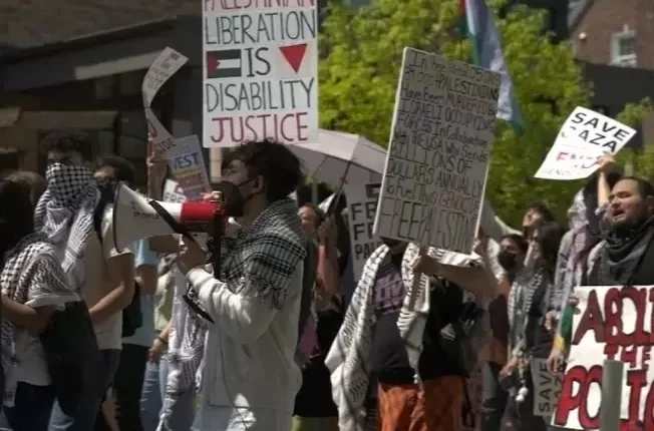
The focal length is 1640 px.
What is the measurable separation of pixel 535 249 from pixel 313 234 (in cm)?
211

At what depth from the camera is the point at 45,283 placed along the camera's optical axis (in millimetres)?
6621

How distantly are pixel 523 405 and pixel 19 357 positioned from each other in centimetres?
562

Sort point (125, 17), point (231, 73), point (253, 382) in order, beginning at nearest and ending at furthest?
point (253, 382)
point (231, 73)
point (125, 17)

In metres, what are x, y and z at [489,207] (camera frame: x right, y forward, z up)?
(1.42, 14.29, 0.07)

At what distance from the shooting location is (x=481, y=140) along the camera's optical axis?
8836mm

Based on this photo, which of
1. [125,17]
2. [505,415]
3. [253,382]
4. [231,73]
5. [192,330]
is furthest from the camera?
[125,17]

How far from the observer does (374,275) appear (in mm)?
8508

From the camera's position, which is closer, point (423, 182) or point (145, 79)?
point (423, 182)

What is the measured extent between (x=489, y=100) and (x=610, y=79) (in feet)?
121

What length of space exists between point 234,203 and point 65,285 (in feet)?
3.53

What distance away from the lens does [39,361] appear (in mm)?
6805

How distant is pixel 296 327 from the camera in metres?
6.14

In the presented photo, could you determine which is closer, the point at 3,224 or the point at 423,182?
the point at 3,224

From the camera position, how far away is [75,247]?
7.83 meters

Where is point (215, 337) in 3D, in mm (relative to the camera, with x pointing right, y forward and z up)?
(-412, 6043, -449)

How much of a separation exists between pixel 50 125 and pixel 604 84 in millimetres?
21239

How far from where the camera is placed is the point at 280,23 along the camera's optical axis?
9.70m

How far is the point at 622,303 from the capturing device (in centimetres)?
763

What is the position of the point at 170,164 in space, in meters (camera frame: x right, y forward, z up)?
(-1.01, 10.57, 0.33)

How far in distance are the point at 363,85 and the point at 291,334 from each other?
2392 cm

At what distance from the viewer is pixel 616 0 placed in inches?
2055

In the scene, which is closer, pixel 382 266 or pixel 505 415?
pixel 382 266
